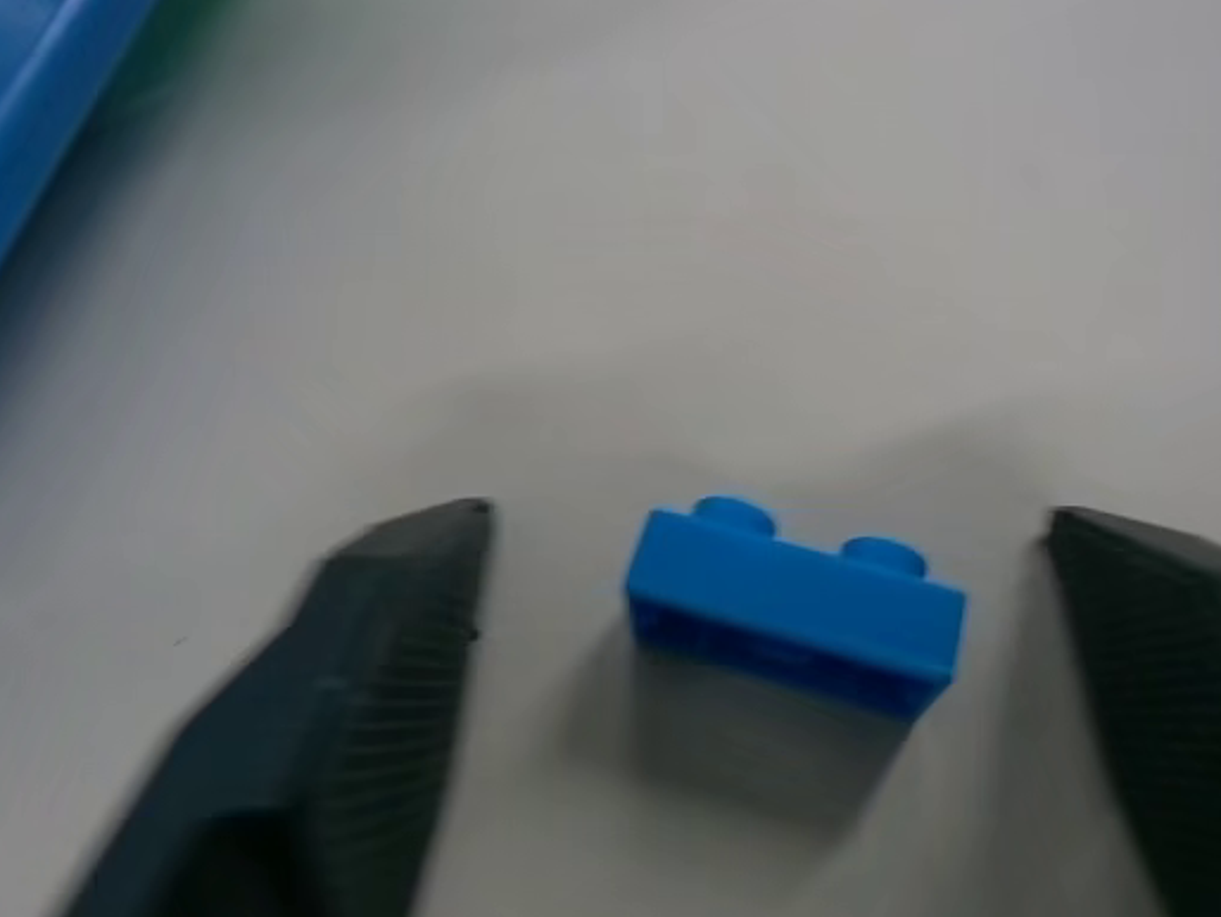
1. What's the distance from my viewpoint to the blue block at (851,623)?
~9 centimeters
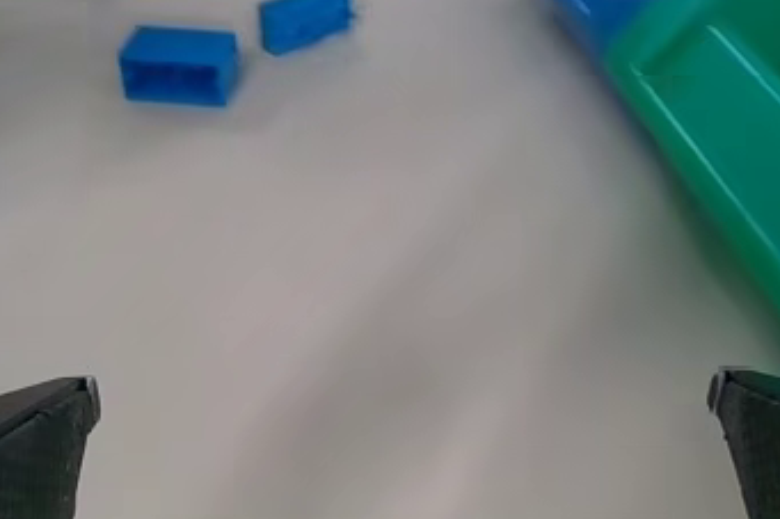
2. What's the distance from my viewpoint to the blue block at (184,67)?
~26 centimeters
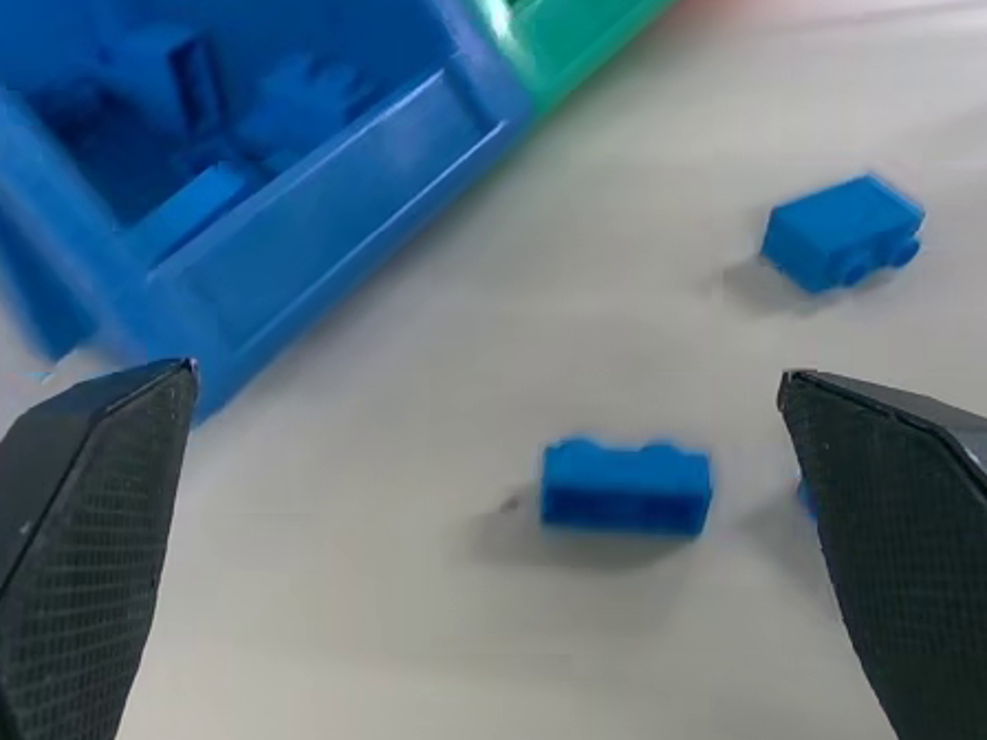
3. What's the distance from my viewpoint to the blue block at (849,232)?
~21 centimeters
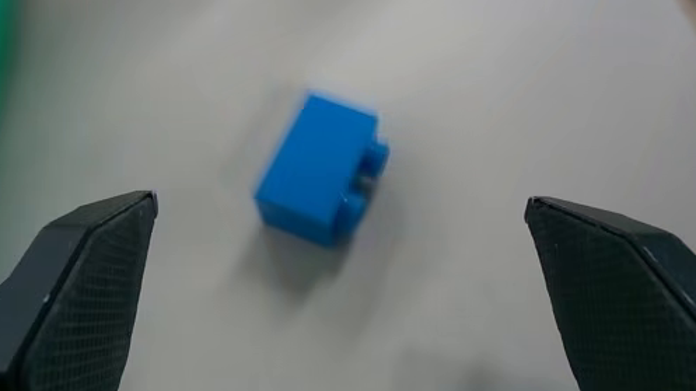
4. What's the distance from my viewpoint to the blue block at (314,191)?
~13 centimeters
